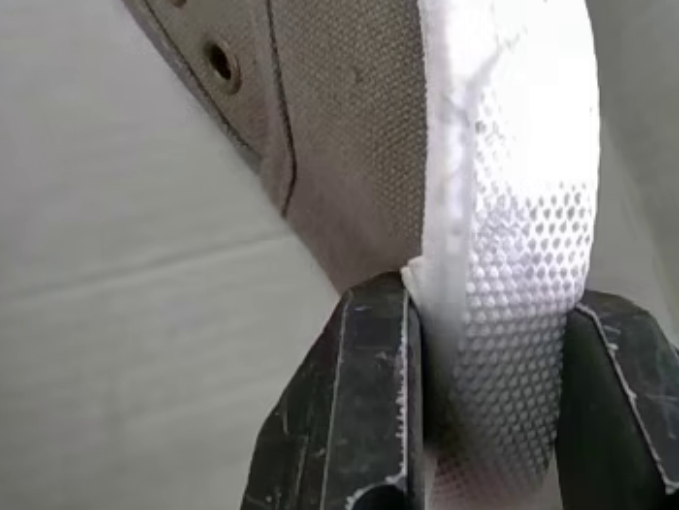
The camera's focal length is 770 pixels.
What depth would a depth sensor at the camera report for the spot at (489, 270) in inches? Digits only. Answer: 2.9
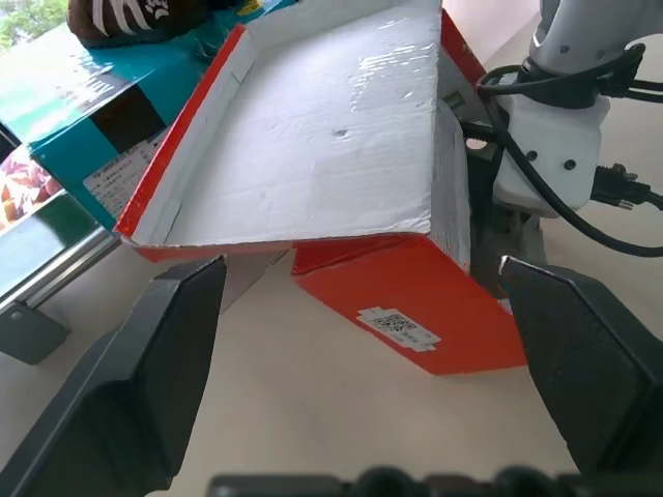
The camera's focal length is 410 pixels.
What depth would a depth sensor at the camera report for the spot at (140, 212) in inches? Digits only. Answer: 8.4
